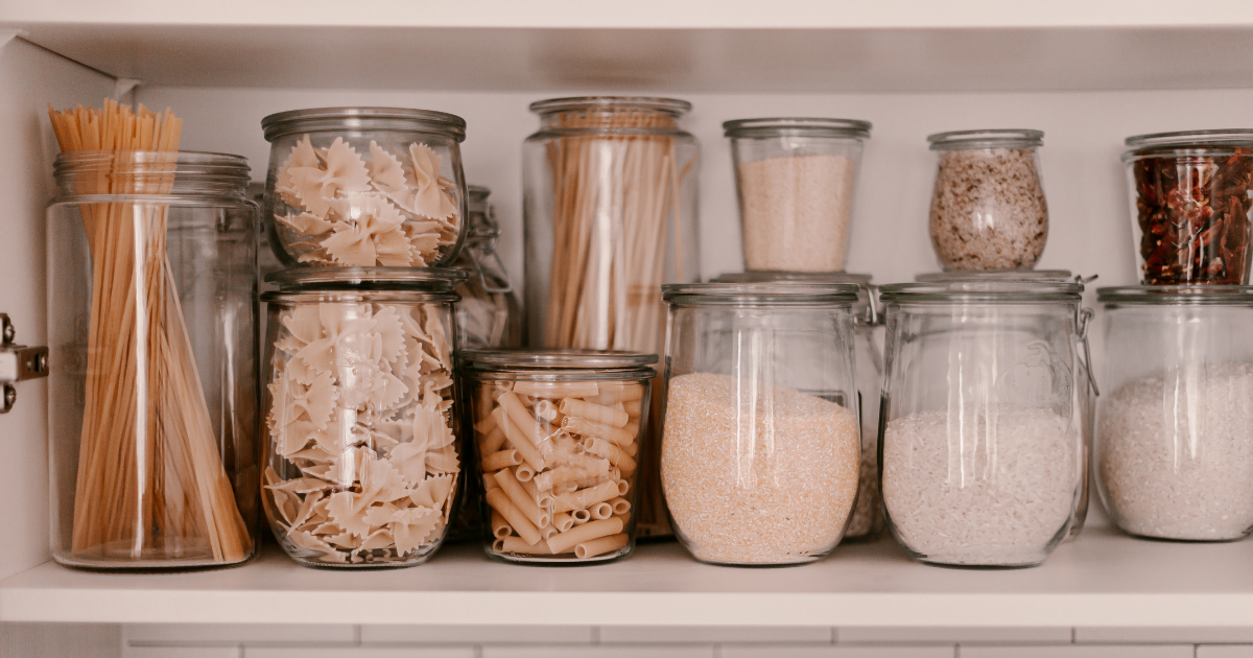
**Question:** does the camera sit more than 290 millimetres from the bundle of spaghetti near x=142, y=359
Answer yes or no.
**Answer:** Yes.

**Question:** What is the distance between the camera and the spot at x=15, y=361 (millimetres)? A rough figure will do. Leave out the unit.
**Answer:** 717

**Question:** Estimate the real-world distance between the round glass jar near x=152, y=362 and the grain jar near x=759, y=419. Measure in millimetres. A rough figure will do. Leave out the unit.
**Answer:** 332

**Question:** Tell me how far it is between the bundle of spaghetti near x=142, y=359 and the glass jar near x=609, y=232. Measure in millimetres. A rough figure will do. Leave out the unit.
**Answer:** 281

